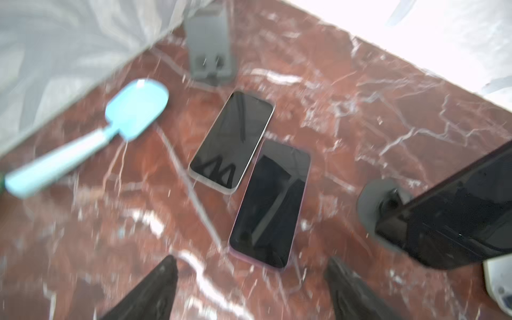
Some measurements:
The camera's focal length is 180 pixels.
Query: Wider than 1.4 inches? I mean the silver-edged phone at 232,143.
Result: yes
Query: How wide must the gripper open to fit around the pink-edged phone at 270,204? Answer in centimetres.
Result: The estimated width of the pink-edged phone at 270,204 is 7.2 centimetres.
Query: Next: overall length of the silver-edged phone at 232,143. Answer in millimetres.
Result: The span of the silver-edged phone at 232,143 along its longest direction is 147 millimetres.
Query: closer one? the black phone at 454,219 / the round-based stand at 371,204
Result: When the black phone at 454,219 and the round-based stand at 371,204 are compared by distance to the camera, the closer is the black phone.
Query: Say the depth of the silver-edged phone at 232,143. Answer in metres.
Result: The camera is separated from the silver-edged phone at 232,143 by 0.254 metres.
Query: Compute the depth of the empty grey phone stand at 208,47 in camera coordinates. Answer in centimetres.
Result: The empty grey phone stand at 208,47 sits 25.5 centimetres from the camera.
